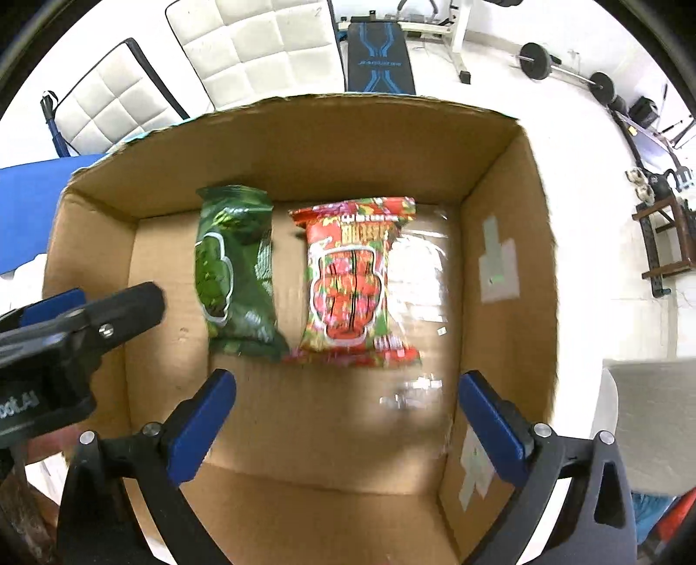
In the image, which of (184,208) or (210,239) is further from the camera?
(184,208)

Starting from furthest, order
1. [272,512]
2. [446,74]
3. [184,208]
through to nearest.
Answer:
[446,74] → [184,208] → [272,512]

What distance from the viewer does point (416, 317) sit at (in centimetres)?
18.7

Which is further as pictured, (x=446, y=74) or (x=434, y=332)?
(x=446, y=74)

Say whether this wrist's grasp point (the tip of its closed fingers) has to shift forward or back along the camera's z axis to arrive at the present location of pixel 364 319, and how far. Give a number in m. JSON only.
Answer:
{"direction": "forward", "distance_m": 0.028}

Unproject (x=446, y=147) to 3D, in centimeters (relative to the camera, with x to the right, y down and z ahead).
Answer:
(5.2, -7.6, 11.8)

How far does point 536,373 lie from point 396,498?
158 millimetres

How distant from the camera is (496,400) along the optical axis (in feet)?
0.26

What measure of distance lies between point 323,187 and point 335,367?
12.8 cm

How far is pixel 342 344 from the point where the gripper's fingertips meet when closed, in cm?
3.1

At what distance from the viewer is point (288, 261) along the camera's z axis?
202 millimetres

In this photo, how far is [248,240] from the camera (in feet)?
0.55

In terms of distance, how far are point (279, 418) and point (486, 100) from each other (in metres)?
1.56

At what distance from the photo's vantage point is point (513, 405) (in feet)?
0.25

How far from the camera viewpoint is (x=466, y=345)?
0.17 metres

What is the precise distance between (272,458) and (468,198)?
9.93 inches

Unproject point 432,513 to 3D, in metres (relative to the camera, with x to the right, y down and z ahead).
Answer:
(0.065, 0.168, 0.145)

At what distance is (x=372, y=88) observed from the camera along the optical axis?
87.2cm

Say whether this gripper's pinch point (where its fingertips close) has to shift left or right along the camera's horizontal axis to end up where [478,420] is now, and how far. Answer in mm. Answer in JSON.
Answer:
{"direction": "right", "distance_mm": 48}

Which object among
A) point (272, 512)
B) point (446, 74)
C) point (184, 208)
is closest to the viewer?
point (272, 512)

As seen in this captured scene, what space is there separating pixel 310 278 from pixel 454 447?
0.16 m

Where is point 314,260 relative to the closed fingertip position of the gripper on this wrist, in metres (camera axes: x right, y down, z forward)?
(-0.021, -0.057, 0.037)

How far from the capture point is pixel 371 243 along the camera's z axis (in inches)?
6.21

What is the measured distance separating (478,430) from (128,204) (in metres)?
0.30

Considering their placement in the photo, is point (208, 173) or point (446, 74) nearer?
point (208, 173)

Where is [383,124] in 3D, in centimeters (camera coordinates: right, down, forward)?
(1.7, -8.0, 10.8)

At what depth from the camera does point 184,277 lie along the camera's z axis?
0.21 metres
